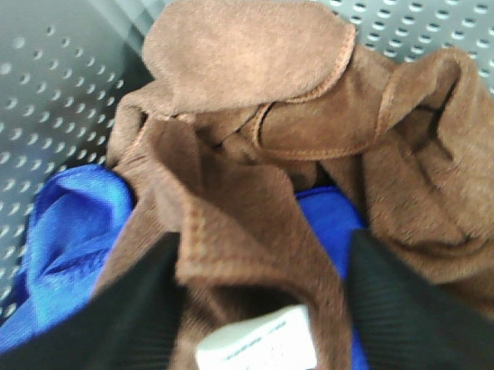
[request] What planar move lines the claw up with the small white tag, no forward motion in meters? Format: JSON Use signs: + is right and down.
[reply] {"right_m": 0.00, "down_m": 0.02}
[request] fingertips to the grey perforated basket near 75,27, full move in tool frame pls
(Unit: meters) Format: JSON Count right and down and forward as positive.
[reply] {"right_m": -0.08, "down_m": -0.06, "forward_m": 0.07}
[request] Right or left: which way to slide the gripper toward the blue cloth near 84,206? Format: JSON
[reply] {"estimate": "left"}
[request] Please state the horizontal and vertical adjustment that aligns the gripper's axis with the brown towel near 412,138. (Unit: meters) Format: JSON Count right and down as positive.
[reply] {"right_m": 0.07, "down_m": -0.01}
[request] what is distance of the brown towel near 412,138 to the camera
(Unit: meters) Format: JSON
[reply] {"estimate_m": 0.20}
